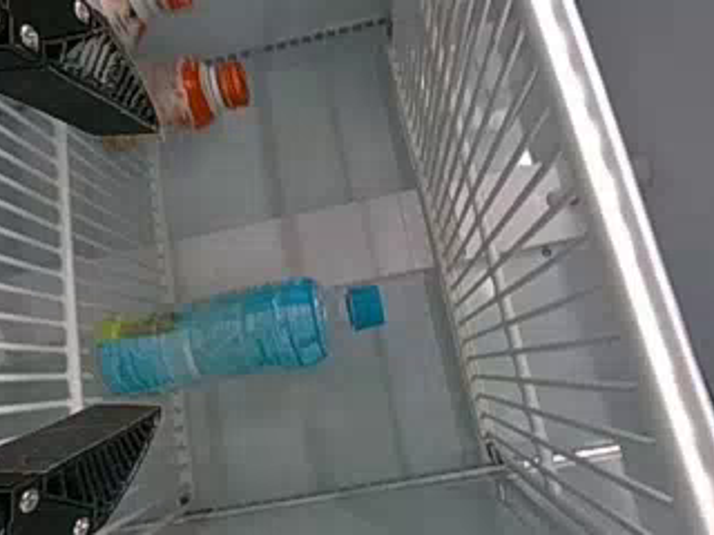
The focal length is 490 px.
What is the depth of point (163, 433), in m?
0.444
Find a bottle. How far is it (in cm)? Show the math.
Location: (251, 331)
Opposite edges: (100, 357), (381, 309)
Apparent size = √((381 − 100)² + (357 − 309)²) = 285 px
True size ≈ 19.8 cm
Depth = focal length × true size / apparent size = 490 × 19.8 / 285 = 34.0 cm
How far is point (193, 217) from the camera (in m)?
0.523
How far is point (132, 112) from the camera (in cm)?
15.5
